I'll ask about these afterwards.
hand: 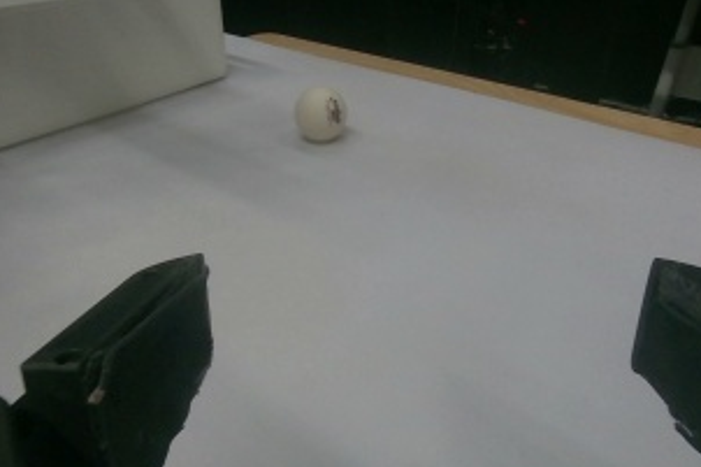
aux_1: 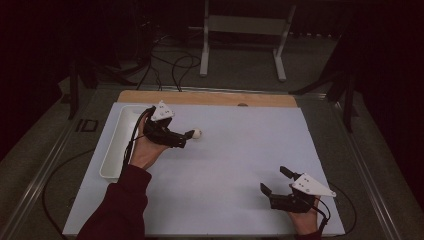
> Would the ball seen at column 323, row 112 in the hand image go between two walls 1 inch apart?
No.
